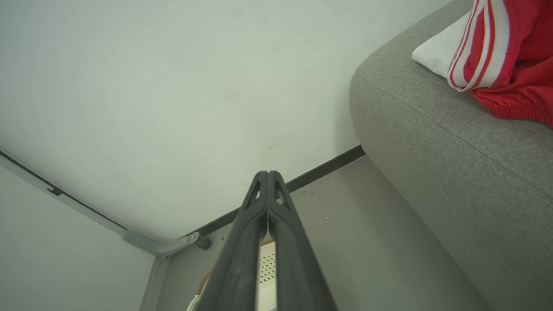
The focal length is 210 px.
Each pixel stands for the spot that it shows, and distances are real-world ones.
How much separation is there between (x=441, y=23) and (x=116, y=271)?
1059 mm

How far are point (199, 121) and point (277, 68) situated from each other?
24.7 cm

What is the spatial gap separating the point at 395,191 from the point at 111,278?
910 millimetres

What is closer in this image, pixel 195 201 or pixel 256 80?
pixel 256 80

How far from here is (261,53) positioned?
1.580ft

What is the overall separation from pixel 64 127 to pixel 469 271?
2.944 ft

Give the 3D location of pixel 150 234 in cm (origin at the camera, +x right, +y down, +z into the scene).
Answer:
(-51.2, 25.1, 84.0)

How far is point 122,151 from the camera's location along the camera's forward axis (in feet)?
1.975

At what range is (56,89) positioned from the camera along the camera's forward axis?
475 mm

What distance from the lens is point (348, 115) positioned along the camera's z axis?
60.3 cm

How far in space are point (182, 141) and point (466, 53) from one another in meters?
0.610

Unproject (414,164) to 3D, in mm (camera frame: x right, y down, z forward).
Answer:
(198, -11, 304)

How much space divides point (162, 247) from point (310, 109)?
2.491 ft

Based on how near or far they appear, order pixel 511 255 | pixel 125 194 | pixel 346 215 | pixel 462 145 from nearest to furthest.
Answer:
pixel 511 255
pixel 462 145
pixel 346 215
pixel 125 194

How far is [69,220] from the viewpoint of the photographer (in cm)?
63.2

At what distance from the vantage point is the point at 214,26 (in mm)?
439

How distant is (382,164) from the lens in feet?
1.473

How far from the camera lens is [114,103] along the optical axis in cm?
51.5

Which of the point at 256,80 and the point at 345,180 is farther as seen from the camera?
the point at 345,180

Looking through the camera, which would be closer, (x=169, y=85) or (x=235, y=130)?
(x=169, y=85)

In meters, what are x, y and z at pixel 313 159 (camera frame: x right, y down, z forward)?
(0.116, -0.042, 0.692)

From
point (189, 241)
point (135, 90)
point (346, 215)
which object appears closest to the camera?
point (135, 90)

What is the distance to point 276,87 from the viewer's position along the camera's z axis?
1.748 feet
